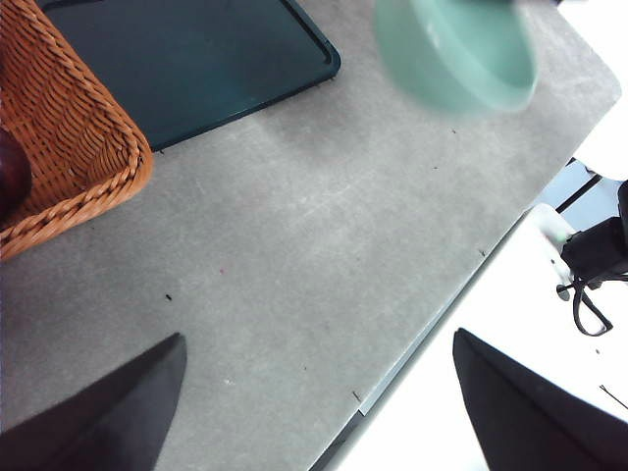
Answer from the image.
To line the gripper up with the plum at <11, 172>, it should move seventeen centimetres to the left and two centimetres up.
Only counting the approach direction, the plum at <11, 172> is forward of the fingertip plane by fourteen centimetres.
